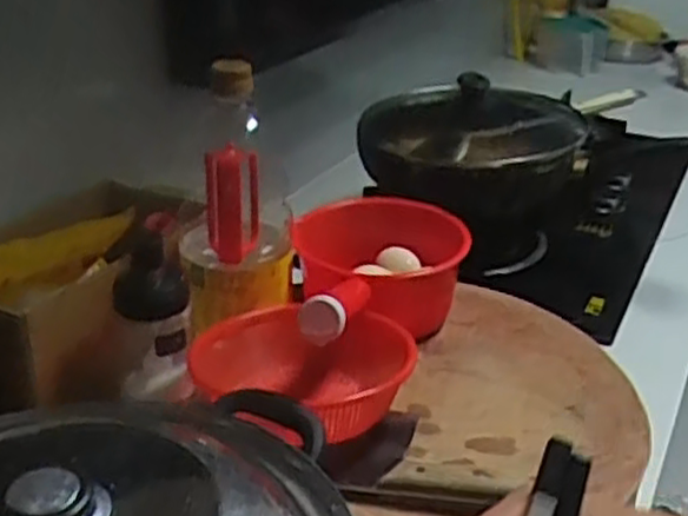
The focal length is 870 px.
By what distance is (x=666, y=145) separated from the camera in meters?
1.419

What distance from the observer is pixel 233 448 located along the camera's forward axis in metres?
0.506

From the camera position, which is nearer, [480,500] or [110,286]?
[480,500]

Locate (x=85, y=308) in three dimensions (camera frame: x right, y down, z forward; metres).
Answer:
(-0.207, 0.040, 0.703)

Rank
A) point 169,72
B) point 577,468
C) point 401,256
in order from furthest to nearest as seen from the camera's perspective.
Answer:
point 169,72
point 401,256
point 577,468

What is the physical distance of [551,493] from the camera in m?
0.237

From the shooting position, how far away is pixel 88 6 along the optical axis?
1027 mm

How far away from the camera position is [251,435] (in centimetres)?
53.4

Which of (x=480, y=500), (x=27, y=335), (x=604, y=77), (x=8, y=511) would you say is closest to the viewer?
(x=8, y=511)

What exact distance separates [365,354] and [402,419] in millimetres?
77

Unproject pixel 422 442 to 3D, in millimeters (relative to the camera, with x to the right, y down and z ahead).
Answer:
(64, 152, 710)

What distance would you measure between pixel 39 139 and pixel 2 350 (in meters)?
0.304

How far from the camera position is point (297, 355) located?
77.3 centimetres

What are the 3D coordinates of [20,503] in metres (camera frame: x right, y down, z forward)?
(-0.145, 0.110, 0.395)

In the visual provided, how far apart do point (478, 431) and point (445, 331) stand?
0.556ft

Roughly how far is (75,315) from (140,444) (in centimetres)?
25.2

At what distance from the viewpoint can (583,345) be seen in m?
0.837

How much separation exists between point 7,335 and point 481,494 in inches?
15.14

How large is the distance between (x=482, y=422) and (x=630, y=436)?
4.79 inches

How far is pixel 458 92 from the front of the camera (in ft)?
3.790

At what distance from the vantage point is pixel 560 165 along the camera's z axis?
1.076m

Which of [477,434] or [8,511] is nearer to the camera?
[8,511]

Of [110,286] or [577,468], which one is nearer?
[577,468]
